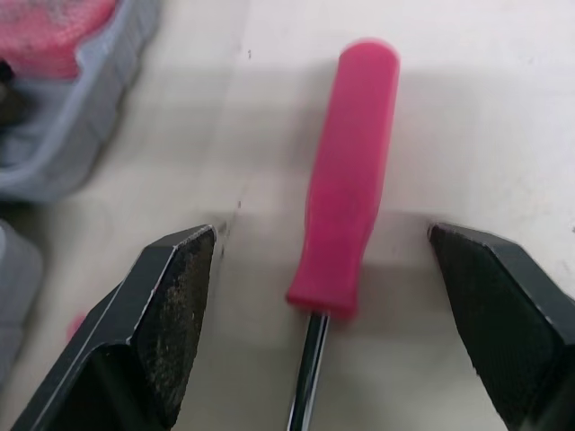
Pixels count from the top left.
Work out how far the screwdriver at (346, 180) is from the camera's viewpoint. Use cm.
Along the camera's viewing axis, the screwdriver at (346, 180) is 9 cm out.
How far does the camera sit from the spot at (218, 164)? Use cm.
The distance from the camera to the spot at (218, 164) is 12 cm.
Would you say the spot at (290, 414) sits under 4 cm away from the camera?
Nope.
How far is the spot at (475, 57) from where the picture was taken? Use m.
From where the picture was taken, the spot at (475, 57) is about 0.12 m away.
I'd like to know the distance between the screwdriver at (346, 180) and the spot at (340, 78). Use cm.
Going straight from the screwdriver at (346, 180) to the spot at (340, 78) covers 3 cm.
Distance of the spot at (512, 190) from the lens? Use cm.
Measured from the camera, the spot at (512, 190) is 10 cm away.
